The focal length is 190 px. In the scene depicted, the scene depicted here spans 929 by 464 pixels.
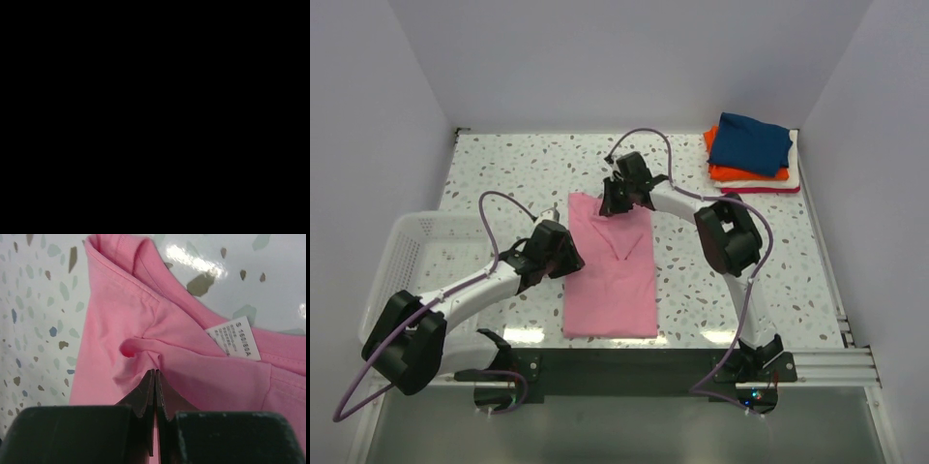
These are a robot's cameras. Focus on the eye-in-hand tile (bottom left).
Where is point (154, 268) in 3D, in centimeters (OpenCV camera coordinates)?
(-0.2, -6.4, 14.5)

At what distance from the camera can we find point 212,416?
33 mm

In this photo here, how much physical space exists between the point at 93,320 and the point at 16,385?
231 millimetres

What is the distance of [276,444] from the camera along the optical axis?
0.030 metres

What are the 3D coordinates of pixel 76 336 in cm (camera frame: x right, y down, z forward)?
(-9.0, -1.8, 21.0)

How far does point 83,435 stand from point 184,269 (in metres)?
0.133

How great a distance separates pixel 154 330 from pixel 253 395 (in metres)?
0.083

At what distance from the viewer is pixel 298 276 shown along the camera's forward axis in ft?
0.350

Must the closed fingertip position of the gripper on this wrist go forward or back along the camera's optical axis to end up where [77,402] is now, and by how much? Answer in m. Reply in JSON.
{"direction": "forward", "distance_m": 0.073}

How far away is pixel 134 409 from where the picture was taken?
7.3 cm

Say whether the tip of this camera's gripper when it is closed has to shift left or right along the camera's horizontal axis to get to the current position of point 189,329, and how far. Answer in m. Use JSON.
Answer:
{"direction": "right", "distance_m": 0.025}

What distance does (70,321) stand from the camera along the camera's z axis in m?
0.210

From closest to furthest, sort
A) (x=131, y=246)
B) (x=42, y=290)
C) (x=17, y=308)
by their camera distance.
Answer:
(x=131, y=246) → (x=42, y=290) → (x=17, y=308)

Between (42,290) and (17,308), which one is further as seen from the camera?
(17,308)

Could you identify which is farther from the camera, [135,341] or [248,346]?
[135,341]

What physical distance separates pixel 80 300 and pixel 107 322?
5.4 cm

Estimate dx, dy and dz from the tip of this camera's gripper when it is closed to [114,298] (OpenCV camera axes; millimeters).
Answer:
(-32, -60, 0)

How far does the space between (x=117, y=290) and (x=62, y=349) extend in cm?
12.7

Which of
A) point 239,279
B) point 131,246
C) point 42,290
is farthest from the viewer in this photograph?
point 42,290

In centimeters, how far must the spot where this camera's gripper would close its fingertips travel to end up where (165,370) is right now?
0.9

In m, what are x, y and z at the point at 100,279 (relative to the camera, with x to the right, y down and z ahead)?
(-0.044, -0.057, 0.146)

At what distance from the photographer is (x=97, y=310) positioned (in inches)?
6.41

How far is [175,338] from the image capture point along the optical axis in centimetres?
14.2

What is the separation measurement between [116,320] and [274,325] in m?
0.117

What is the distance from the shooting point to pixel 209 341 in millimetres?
133

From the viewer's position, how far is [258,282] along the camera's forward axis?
117 millimetres

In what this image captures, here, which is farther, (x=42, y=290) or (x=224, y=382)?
(x=42, y=290)
